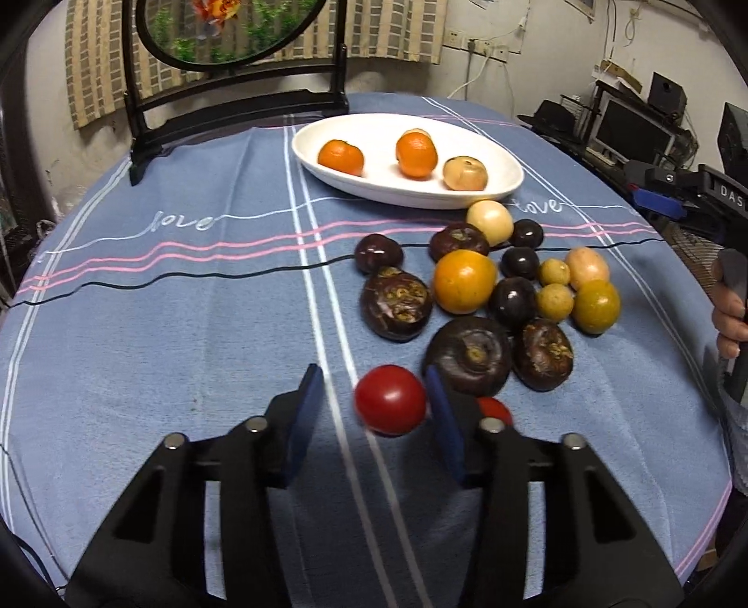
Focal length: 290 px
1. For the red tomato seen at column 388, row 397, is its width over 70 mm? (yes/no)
No
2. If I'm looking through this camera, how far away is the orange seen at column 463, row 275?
~152 mm
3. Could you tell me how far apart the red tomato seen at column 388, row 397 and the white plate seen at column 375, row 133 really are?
~349 mm
